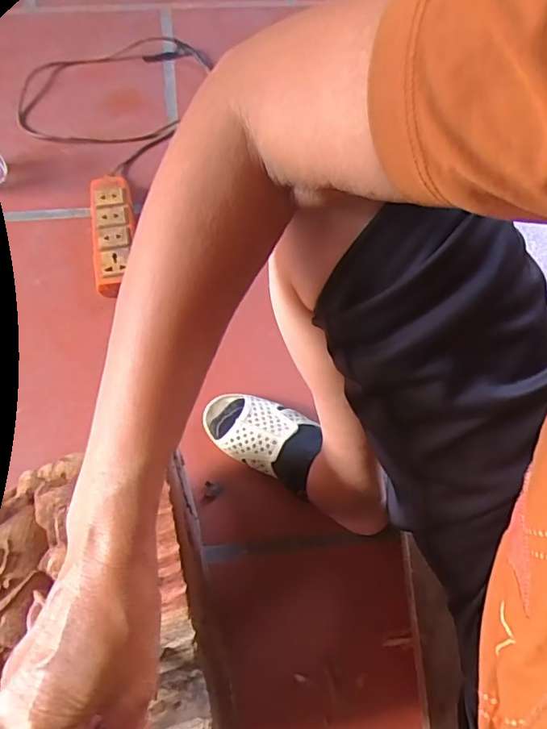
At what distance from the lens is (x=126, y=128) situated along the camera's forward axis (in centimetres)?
86.6

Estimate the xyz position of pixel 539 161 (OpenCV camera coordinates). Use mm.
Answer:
(85, -65, 161)

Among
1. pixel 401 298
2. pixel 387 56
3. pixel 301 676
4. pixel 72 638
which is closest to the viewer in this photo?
pixel 387 56

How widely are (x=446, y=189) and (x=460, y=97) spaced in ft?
0.104

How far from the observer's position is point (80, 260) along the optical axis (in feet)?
2.459

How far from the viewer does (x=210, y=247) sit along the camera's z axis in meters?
0.229

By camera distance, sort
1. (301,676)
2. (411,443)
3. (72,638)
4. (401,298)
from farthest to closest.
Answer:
(301,676), (411,443), (401,298), (72,638)

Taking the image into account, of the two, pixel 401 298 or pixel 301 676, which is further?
pixel 301 676

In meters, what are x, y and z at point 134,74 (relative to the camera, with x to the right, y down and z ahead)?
(-0.257, -0.535, 0.937)

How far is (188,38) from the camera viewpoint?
1.033 metres

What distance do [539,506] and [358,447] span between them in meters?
0.231

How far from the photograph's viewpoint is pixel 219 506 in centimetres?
60.6

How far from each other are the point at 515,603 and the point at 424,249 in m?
0.186

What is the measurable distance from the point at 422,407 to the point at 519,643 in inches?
5.16

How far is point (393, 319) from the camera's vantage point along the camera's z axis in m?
0.279

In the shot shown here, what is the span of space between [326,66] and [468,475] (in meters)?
0.258

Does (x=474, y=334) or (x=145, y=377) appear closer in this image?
(x=145, y=377)

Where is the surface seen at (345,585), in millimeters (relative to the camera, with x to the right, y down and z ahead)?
(81, 247, 566)

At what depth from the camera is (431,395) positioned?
303 mm

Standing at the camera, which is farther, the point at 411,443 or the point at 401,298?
the point at 411,443

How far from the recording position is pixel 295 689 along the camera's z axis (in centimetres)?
52.7

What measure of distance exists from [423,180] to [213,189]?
0.089 meters

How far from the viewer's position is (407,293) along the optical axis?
26.9 centimetres
